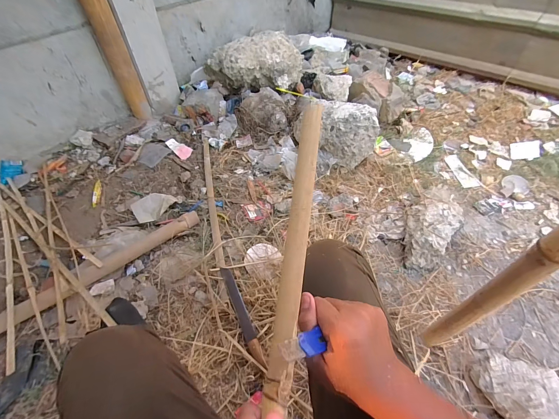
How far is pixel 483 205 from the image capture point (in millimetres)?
1070

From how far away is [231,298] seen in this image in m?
0.796

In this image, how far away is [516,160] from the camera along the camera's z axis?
1.207 meters

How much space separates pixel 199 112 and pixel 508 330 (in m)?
1.427

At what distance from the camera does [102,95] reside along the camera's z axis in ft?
4.035

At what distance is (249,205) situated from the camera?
1049 mm

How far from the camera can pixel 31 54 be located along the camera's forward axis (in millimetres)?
978

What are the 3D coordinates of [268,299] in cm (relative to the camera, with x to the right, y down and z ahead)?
(-3.2, 25.8, 79.4)

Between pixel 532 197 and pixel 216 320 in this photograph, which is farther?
pixel 532 197

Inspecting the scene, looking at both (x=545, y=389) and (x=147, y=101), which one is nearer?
(x=545, y=389)

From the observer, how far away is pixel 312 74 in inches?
55.70

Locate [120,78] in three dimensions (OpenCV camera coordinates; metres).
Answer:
(-0.694, -0.570, 1.209)

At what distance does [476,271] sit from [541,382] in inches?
13.27

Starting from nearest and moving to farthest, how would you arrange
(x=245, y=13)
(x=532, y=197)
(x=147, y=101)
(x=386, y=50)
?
1. (x=532, y=197)
2. (x=147, y=101)
3. (x=245, y=13)
4. (x=386, y=50)

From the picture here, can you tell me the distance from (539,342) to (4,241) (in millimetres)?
1649

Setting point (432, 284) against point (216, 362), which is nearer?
point (216, 362)

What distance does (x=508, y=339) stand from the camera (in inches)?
30.18

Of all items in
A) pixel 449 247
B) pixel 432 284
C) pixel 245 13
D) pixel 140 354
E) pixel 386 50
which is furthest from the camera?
pixel 386 50

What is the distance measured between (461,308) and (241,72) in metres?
1.234

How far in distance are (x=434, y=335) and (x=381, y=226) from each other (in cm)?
39.2

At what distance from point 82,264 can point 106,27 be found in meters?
0.877

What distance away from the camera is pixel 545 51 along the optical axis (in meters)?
1.320

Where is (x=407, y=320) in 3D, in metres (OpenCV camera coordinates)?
(0.360, 0.312, 0.779)
